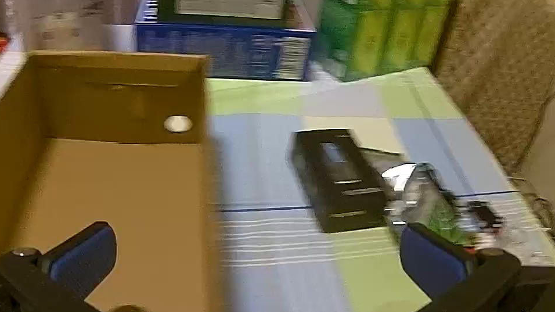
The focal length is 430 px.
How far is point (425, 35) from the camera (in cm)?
77.3
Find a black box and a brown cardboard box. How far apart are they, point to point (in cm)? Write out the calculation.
Black box: at (346, 192), depth ≈ 45.7 cm
Brown cardboard box: at (75, 147), depth ≈ 51.0 cm
Offset across the image ≈ 32.8 cm
Depth offset = 51.0 − 45.7 = 5.3 cm
Distance = √(offset across the image² + depth offset²) = √(32.8² + 5.3²) = 33.2 cm
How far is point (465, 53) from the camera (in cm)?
86.5
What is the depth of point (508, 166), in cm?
106.2
